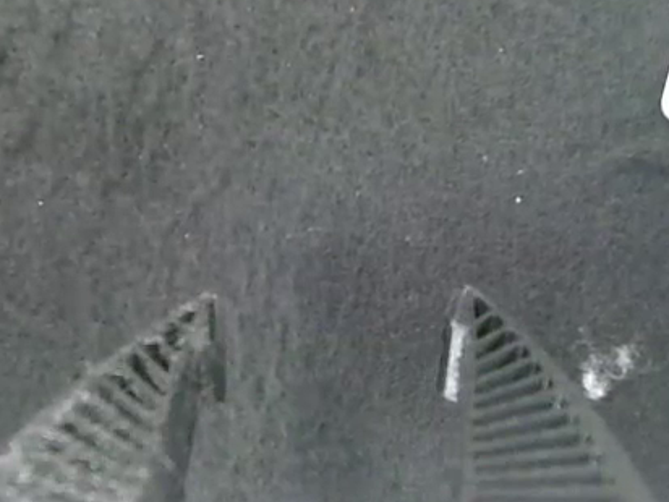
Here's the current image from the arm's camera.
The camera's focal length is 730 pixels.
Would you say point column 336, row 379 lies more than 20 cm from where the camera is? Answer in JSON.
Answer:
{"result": false}
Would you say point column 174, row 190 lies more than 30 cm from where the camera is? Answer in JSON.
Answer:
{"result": false}
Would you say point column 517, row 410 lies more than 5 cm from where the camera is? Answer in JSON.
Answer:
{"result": true}
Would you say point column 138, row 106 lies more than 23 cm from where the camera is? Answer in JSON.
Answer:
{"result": false}
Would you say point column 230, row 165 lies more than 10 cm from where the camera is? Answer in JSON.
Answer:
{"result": true}
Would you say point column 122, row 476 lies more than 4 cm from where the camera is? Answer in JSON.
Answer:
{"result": true}
